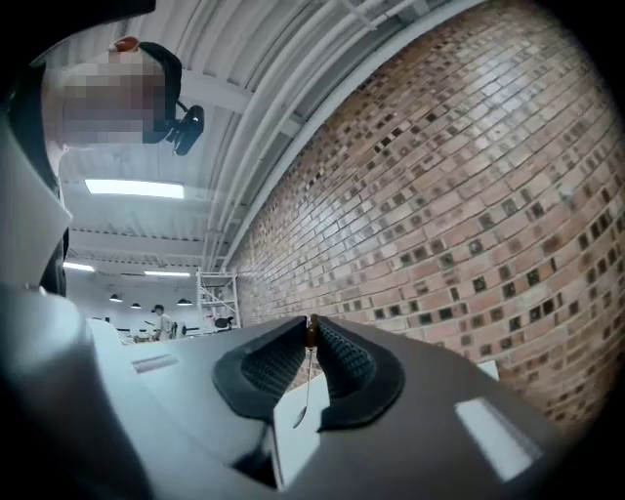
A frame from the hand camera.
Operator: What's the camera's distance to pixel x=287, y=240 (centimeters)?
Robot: It's about 118.3 centimeters away.
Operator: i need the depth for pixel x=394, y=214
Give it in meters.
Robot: Depth: 0.573 meters.
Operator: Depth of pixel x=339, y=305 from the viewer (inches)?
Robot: It's about 29.6 inches away.
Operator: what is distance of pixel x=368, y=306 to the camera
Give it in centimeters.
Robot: I'd say 62.7 centimeters.
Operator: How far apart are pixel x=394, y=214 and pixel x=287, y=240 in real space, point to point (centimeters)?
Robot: Looks like 82.7 centimeters.
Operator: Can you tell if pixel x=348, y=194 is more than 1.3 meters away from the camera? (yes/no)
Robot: no
